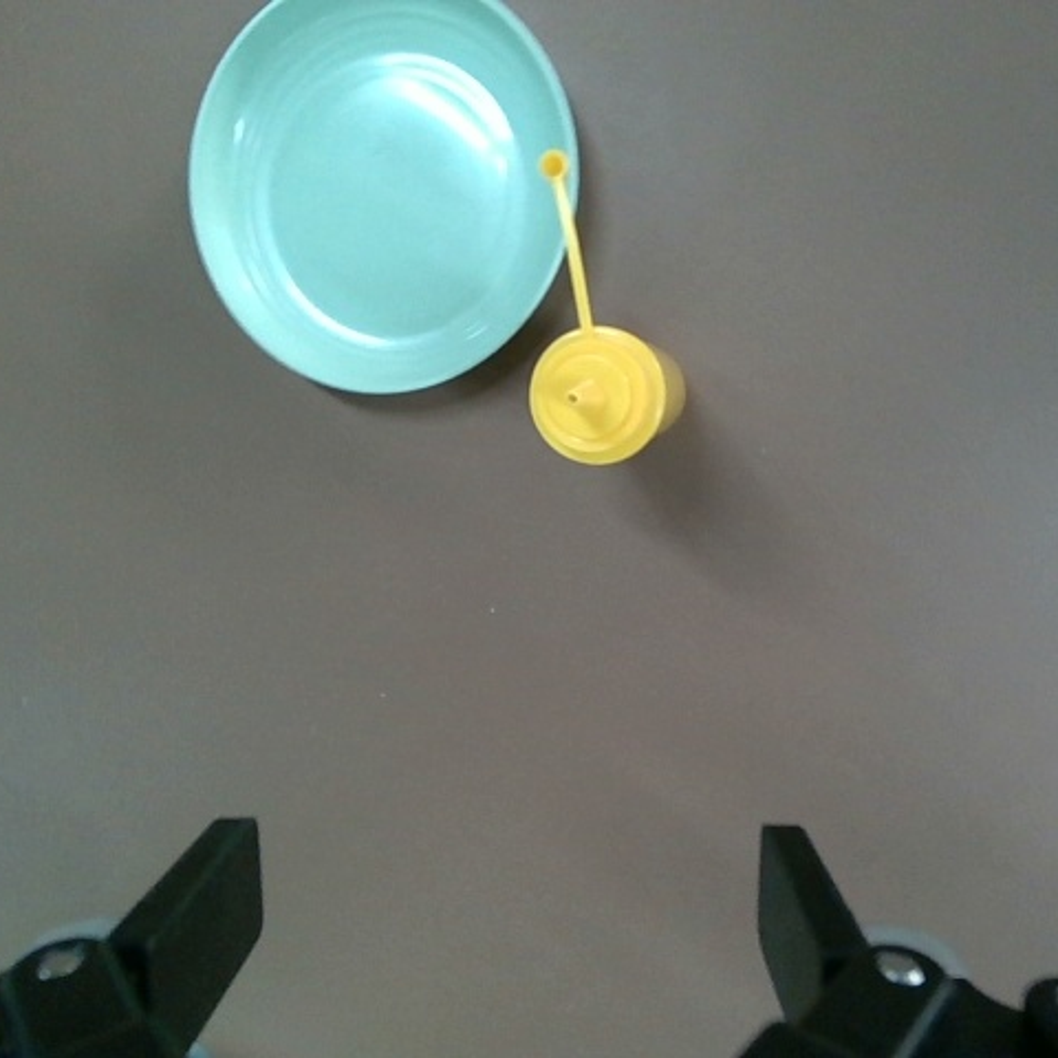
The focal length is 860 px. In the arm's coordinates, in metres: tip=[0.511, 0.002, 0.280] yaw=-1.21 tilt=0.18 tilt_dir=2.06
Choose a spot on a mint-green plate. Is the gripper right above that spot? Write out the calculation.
Mint-green plate: at (380, 241)
Spot straight below the gripper: (648, 572)
Error right in the picture ≈ -0.138 m
Error up in the picture ≈ 0.170 m
Picture right, in the arm's axes = (cos(yaw), sin(yaw)) = (cos(-1.21), sin(-1.21)) = (0.353, -0.936)
Picture up, in the arm's axes = (-sin(yaw), cos(yaw)) = (0.936, 0.353)
Move = error right × picture right + error up × picture up = -0.138 × (0.353, -0.936) + 0.170 × (0.936, 0.353) = (0.110, 0.189) m
New position = tip + move = (0.511, 0.002) + (0.110, 0.189) = (0.621, 0.191) m
Distance to move = √(0.110² + 0.189²) = 0.219 m
Lined up (within 0.02 m)? 0.219 ≥ 0.02, so no
